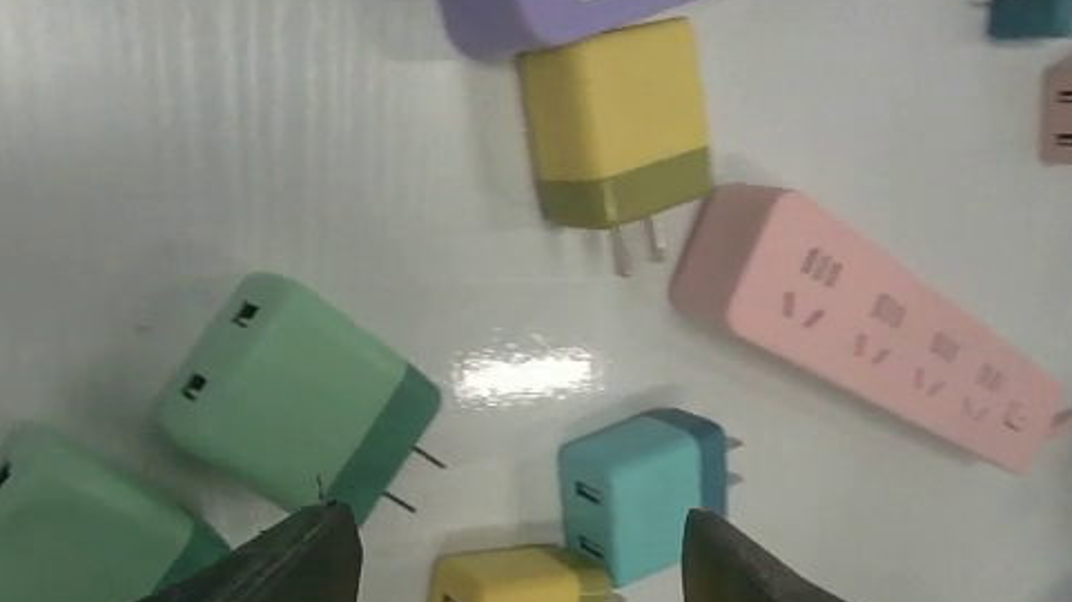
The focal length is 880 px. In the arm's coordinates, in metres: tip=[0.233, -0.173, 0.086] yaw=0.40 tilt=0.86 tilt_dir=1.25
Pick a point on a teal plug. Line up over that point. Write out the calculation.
Teal plug: at (288, 395)
Spot straight below the gripper: (379, 447)
Gap right in the picture: about -0.019 m
Gap up in the picture: about 0.014 m
Picture right, in the arm's axes = (cos(yaw), sin(yaw)) = (cos(0.40), sin(0.40)) = (0.921, 0.389)
Picture up, in the arm's axes = (-sin(yaw), cos(yaw)) = (-0.389, 0.921)
Move = gap right * picture right + gap up * picture up = -0.019 * (0.921, 0.389) + 0.014 * (-0.389, 0.921) = (-0.023, 0.006) m
New position = tip + move = (0.233, -0.173) + (-0.023, 0.006) = (0.210, -0.167) m
Distance to move = sqrt((-0.023)^2 + 0.006^2) = 0.024 m
Lined up to begin with (within 0.02 m)? 0.024 >= 0.02, so no
